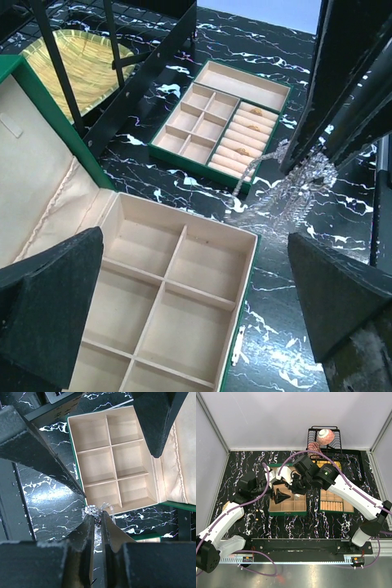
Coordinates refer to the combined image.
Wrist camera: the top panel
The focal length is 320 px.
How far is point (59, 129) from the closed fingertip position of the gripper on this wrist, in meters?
0.210

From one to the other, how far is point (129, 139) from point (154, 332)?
278 millimetres

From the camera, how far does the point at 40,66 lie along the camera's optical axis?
1.614 feet

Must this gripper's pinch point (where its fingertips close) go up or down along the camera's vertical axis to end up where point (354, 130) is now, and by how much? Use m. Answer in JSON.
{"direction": "up", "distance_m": 0.041}

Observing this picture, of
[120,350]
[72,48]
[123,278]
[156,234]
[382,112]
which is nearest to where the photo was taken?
[382,112]

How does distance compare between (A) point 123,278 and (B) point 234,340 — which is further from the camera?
(A) point 123,278

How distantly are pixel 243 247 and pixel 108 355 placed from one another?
7.35 inches

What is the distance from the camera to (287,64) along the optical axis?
589 mm

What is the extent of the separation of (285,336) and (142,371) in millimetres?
158

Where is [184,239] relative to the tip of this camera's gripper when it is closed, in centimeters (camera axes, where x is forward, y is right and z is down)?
(23.3, -1.4, 3.1)

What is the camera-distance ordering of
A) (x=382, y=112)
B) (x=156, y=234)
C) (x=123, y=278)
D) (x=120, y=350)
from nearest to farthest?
(x=382, y=112) → (x=120, y=350) → (x=123, y=278) → (x=156, y=234)

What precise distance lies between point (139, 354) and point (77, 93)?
14.72 inches

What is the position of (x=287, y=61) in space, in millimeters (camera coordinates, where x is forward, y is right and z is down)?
(592, 170, -251)

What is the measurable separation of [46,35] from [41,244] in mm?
187

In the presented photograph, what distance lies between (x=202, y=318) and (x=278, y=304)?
91mm

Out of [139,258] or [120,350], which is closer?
[120,350]

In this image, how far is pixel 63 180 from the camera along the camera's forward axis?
312 mm

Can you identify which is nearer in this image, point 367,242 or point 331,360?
point 331,360

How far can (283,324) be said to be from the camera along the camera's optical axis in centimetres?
35.6

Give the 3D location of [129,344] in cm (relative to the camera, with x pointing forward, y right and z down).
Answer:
(33.4, -7.0, 15.7)

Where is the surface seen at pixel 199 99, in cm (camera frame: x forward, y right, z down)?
(52.3, 0.6, -15.9)

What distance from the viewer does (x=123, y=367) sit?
323 mm

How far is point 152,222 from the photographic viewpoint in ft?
1.296

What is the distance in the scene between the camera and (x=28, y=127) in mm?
270

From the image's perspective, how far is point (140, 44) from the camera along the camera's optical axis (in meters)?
0.600

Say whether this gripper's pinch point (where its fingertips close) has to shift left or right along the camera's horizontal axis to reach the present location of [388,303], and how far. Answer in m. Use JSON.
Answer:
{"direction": "right", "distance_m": 0.044}

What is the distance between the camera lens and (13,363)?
0.079 metres
